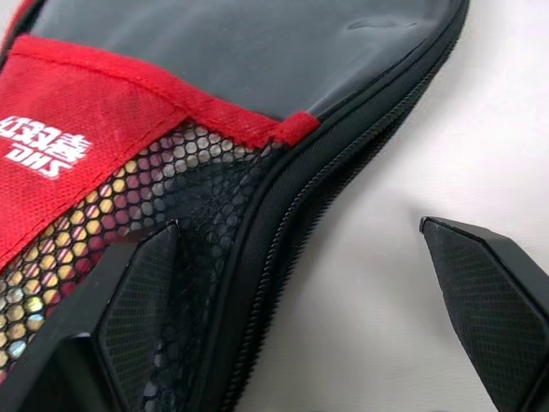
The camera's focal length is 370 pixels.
Can you tell if the point at (103,15) is more than 20 cm away from the camera?
No.
Can you tell if the point at (27,316) is more than 5.1 cm away from the camera?
Yes.
Can you tell if the point at (133,278) is more than 15 cm away from the camera?
No.
Can you tell if the point at (226,41) is more than 30 cm away from the camera?
No.
Can you tell if the point at (416,96) is more than 22 cm away from the camera?
No.
